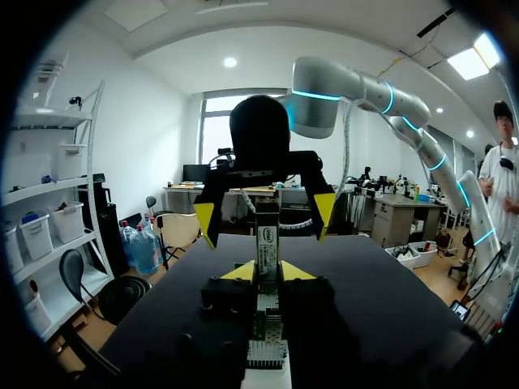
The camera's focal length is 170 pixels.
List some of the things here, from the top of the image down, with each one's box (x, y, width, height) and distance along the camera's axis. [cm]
- black computer monitor: [182, 165, 26, 17], 297.3 cm
- black chair: [146, 196, 29, 21], 193.2 cm
- gray cabinet: [371, 202, 43, 45], 150.2 cm
- beige chair: [153, 213, 47, 57], 124.5 cm

